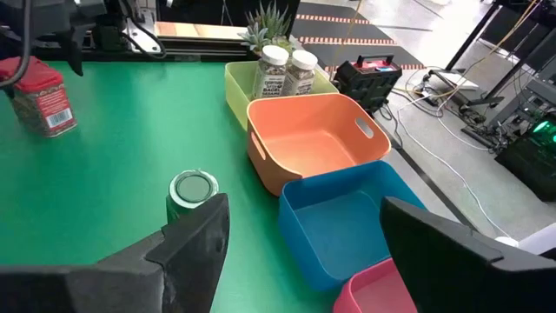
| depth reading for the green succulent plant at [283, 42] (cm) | 58 |
